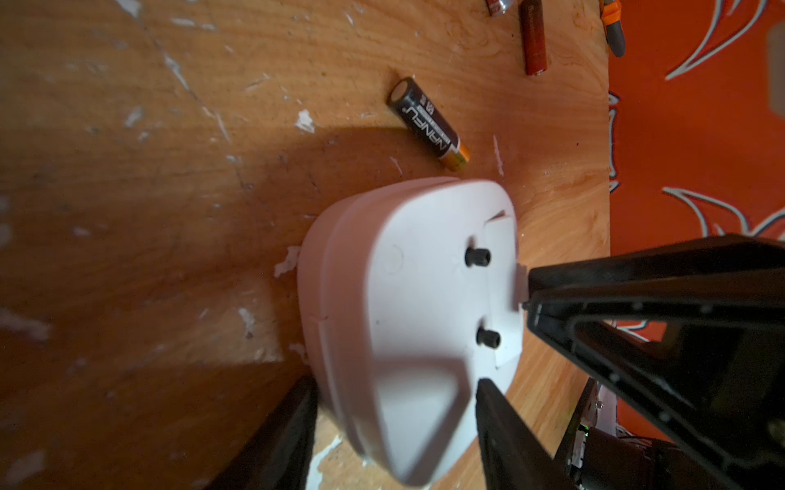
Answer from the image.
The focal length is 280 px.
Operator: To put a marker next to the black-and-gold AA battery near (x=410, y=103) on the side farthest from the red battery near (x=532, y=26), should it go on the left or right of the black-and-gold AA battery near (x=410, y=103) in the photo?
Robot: left
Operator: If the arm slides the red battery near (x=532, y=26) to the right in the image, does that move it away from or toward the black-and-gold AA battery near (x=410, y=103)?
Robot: away from
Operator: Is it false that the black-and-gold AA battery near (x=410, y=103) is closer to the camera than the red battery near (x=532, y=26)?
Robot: no
